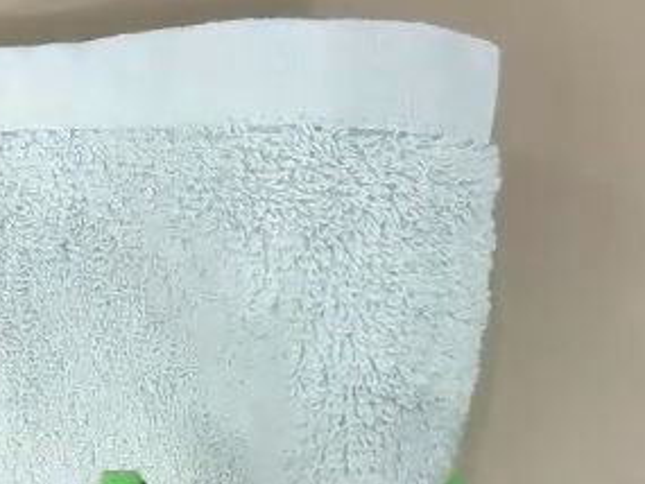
Prompt: What's the camera depth reading for the surface at column 202, row 263? Round it.
Response: approx. 17 centimeters

Prompt: Is the surface at column 281, row 392 farther from the camera than the surface at column 598, row 64, or is it the other way around?
Response: the surface at column 598, row 64

Prompt: What is the depth value of the surface at column 161, row 381? Round it.
Response: approx. 17 centimeters

Prompt: ok so the white towel at pixel column 121, row 313 and the surface at column 641, row 476, which one is further away from the camera in this shot
Response: the surface at column 641, row 476

Prompt: Measure the straight-line distance from the surface at column 3, row 367 to the white towel at pixel column 121, row 313. Round it.
Response: approx. 3 centimeters

Prompt: what's the real distance the surface at column 281, row 392 to the surface at column 123, row 245
Round it.
Response: approx. 5 centimeters

Prompt: For this image, determine the depth of the surface at column 123, row 245. Round it.
Response: approx. 17 centimeters

Prompt: At what distance from the camera does the surface at column 3, row 367 appear? Round it.
Response: approx. 17 centimeters

